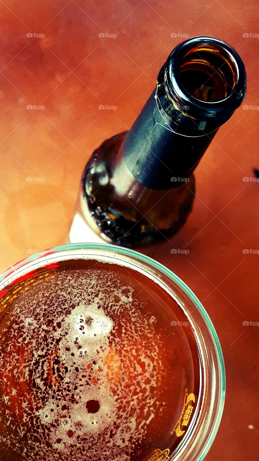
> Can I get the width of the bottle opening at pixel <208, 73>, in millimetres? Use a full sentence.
The estimated width of the bottle opening at pixel <208, 73> is 19 millimeters.
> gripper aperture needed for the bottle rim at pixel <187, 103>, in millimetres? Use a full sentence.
The estimated width of the bottle rim at pixel <187, 103> is 27 millimeters.
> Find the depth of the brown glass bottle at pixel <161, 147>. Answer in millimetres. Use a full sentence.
The range from the camera to the brown glass bottle at pixel <161, 147> is 201 millimeters.
